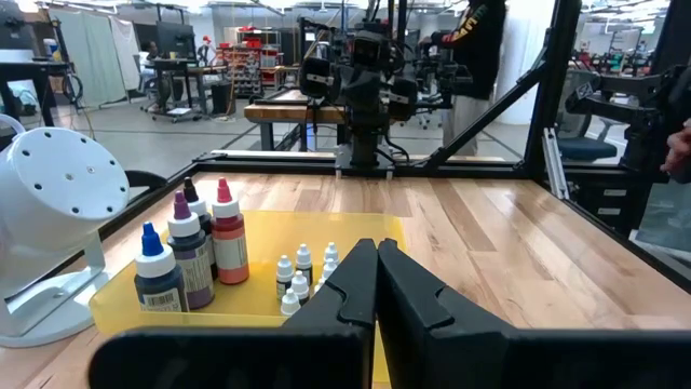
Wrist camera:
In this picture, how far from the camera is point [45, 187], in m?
0.276 m
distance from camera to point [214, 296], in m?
0.370 m
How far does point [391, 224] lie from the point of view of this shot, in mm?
406 mm
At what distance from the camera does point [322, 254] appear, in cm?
43.1 cm
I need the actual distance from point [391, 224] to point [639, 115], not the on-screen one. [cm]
68.3 cm
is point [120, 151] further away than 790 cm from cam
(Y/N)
N
